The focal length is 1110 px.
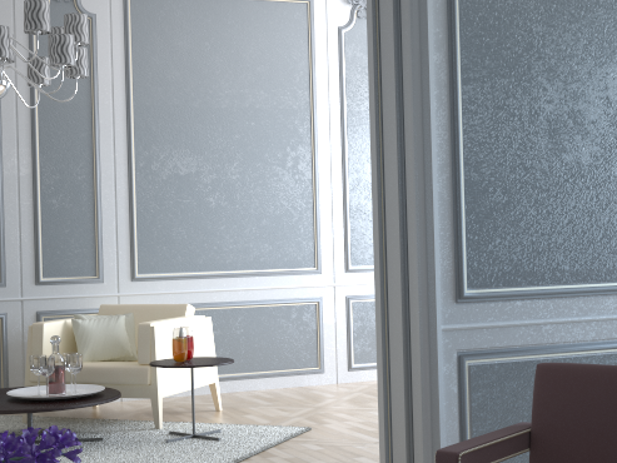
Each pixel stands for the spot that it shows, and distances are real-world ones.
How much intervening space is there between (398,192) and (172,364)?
2.05 m

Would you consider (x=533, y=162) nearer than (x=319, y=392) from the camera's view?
Yes

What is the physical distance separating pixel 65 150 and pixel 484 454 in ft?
15.2

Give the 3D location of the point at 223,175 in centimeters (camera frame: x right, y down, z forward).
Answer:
(-55, -36, 713)

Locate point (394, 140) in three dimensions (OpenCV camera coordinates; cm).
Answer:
(28, -30, 368)

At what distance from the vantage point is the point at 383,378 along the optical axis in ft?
12.3

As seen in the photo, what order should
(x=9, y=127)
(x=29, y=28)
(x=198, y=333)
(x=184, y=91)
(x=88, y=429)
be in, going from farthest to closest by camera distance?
(x=184, y=91)
(x=9, y=127)
(x=198, y=333)
(x=88, y=429)
(x=29, y=28)

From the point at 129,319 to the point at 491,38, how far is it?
11.0 ft

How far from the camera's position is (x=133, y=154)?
6894mm

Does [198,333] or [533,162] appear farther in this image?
[198,333]

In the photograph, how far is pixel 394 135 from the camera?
12.1 ft

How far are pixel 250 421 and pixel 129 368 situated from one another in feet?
2.36

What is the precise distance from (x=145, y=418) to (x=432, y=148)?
316cm

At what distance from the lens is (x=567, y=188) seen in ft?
12.4

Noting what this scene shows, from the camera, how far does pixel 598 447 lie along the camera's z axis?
8.79 ft

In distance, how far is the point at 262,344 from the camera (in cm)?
721

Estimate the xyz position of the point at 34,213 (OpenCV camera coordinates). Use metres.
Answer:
(-1.65, -0.11, 6.64)

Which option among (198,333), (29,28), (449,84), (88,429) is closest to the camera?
(449,84)

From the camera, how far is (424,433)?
3.55 meters

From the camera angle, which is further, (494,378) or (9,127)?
(9,127)

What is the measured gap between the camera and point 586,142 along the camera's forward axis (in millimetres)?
3806

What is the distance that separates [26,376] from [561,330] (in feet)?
10.9

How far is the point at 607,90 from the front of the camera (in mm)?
3847
